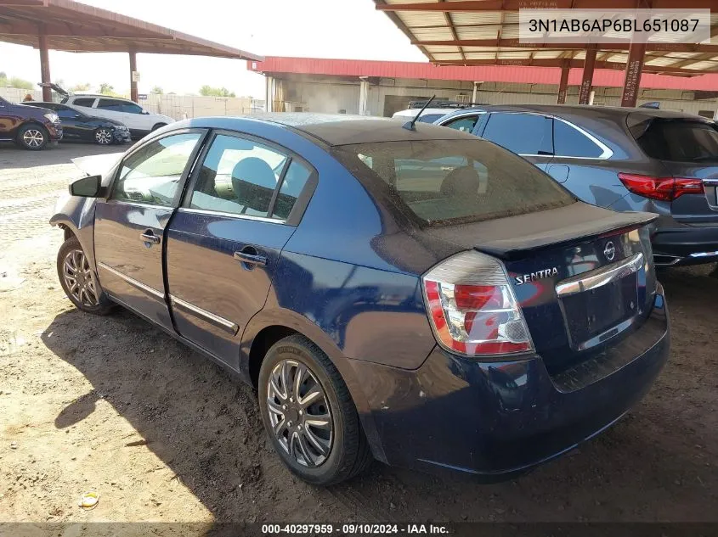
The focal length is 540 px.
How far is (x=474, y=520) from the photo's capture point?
7.47 ft

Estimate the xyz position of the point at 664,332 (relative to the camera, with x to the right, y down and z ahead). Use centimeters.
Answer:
(137, 29, 245)

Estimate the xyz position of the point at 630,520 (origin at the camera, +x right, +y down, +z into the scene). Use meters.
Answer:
(1.13, 1.05, 2.26)

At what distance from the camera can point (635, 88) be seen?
1105 centimetres

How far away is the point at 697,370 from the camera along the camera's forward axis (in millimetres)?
3553

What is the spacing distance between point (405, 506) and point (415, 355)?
2.84 ft

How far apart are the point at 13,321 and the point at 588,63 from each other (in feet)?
51.6

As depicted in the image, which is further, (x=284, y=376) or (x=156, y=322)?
(x=156, y=322)

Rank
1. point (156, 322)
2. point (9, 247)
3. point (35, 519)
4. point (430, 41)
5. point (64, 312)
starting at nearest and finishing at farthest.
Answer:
point (35, 519) < point (156, 322) < point (64, 312) < point (9, 247) < point (430, 41)

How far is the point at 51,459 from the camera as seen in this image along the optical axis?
8.49ft

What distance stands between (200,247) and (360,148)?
95cm

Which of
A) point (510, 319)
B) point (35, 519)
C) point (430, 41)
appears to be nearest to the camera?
point (510, 319)

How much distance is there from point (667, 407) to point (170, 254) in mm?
2918

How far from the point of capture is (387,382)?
1.96m

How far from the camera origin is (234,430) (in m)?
2.88

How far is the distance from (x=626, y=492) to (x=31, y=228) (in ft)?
22.7

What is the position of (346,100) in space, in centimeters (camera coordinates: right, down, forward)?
(-78, -1034, 3350)

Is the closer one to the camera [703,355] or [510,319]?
[510,319]

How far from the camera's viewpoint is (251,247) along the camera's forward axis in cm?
246

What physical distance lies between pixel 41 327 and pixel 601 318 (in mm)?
3800

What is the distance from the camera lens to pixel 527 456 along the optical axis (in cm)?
191

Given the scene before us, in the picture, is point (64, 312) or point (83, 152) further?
point (83, 152)

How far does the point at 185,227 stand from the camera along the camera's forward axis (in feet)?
9.36
